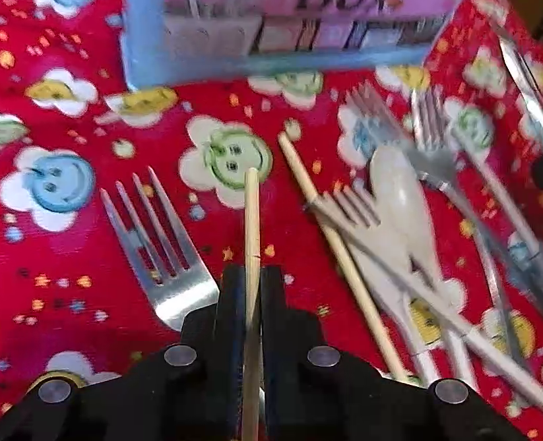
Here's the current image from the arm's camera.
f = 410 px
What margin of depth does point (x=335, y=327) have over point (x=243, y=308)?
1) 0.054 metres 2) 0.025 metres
1
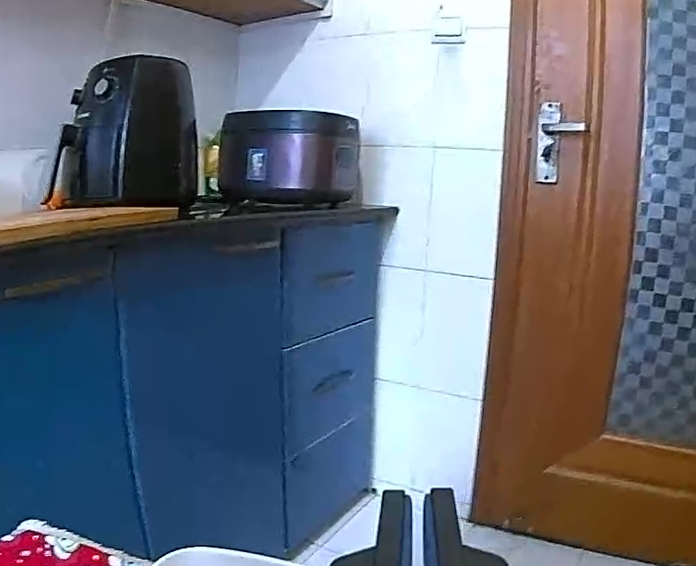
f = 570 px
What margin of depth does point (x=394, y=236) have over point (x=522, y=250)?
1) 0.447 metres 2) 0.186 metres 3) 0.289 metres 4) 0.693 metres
2
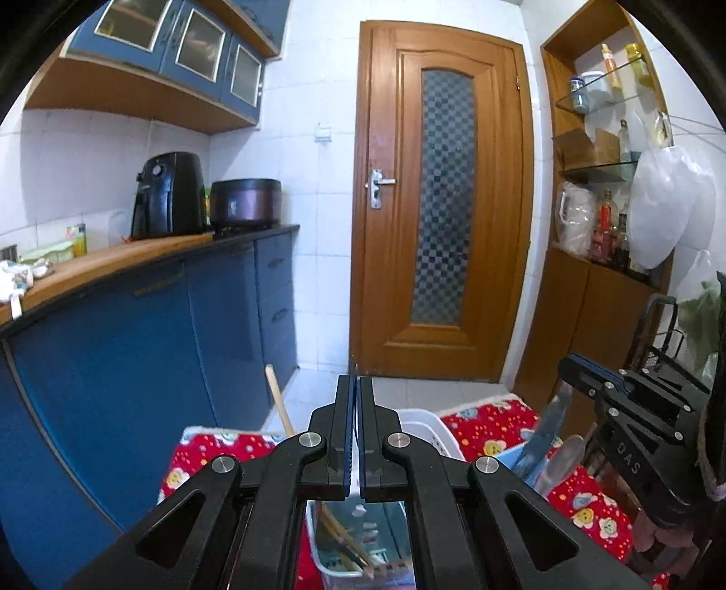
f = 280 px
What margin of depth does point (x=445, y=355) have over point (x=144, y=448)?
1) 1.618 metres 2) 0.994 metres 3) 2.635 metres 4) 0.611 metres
2
